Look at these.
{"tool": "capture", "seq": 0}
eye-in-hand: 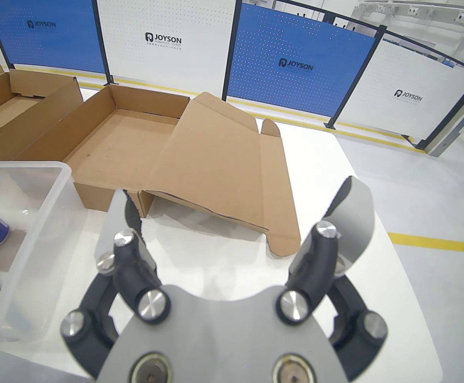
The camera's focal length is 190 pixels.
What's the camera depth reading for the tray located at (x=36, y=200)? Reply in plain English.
0.270 metres from the camera.

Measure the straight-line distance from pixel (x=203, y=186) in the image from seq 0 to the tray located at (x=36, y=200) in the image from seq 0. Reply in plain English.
Around 0.267 metres.

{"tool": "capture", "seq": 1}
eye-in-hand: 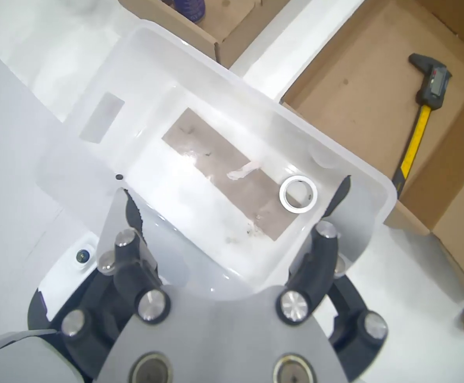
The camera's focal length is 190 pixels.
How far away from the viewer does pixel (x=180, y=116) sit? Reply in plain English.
Approximately 0.257 metres.

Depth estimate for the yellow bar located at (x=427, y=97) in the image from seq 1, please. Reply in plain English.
The camera is 0.231 metres from the yellow bar located at (x=427, y=97) in the image from seq 1.

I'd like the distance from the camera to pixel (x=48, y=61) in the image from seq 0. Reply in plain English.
Pixel (x=48, y=61) in the image from seq 0 sits about 2.006 metres away.

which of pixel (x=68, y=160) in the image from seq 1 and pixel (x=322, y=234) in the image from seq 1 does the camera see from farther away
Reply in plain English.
Pixel (x=68, y=160) in the image from seq 1 lies farther out.

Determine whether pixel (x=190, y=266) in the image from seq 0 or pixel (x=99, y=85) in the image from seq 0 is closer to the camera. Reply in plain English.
Pixel (x=190, y=266) in the image from seq 0 sits closer.

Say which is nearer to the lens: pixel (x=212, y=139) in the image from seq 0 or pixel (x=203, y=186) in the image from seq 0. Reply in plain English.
The nearer one is pixel (x=203, y=186) in the image from seq 0.

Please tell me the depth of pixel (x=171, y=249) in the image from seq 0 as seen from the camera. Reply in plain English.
Roughly 0.279 metres from the viewpoint.

